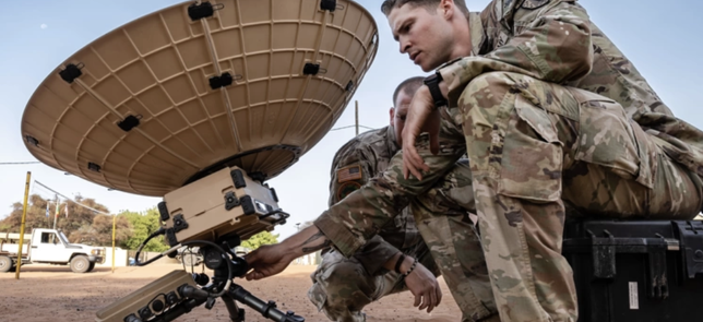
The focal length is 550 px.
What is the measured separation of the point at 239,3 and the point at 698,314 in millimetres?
1792

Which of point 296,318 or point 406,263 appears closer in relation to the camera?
point 296,318

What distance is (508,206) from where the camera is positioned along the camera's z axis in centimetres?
159

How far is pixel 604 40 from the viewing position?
86.7 inches

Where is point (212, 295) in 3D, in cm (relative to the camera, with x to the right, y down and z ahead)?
(-55, 53, 218)

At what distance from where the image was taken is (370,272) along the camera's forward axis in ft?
9.33

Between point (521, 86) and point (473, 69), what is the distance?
16 centimetres

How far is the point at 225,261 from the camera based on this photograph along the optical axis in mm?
2197

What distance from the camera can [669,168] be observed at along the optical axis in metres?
1.89

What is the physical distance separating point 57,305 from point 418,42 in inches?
263

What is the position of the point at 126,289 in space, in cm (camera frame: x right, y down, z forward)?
(-454, 261, 1122)

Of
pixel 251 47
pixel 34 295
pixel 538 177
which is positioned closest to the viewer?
pixel 538 177

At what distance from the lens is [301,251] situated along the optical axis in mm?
2311

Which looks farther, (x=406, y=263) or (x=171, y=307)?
(x=406, y=263)

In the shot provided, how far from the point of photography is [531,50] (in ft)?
5.73

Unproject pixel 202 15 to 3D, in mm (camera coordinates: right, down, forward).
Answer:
(-487, -475, 1839)

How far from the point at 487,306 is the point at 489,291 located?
57 millimetres

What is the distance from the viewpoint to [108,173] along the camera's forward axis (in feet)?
7.68

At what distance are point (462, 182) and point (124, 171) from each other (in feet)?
4.55

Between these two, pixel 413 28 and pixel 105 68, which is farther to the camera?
pixel 413 28

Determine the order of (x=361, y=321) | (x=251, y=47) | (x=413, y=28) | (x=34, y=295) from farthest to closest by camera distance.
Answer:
(x=34, y=295)
(x=361, y=321)
(x=413, y=28)
(x=251, y=47)

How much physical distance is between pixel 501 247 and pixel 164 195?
4.58 feet

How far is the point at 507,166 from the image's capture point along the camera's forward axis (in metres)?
1.60
